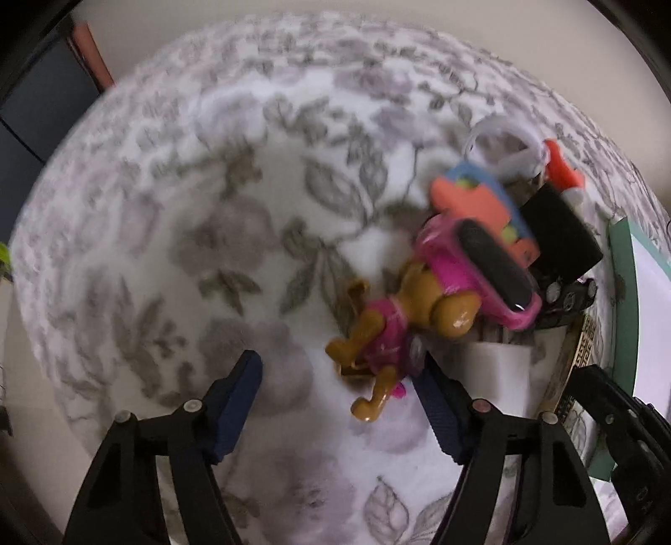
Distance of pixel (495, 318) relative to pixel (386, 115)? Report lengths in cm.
16.7 cm

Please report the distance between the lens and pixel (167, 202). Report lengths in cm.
15.1 cm

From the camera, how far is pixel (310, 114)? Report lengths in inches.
6.5 in

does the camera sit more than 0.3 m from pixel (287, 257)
no

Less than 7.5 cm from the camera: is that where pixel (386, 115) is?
no

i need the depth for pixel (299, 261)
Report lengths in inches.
5.3 in

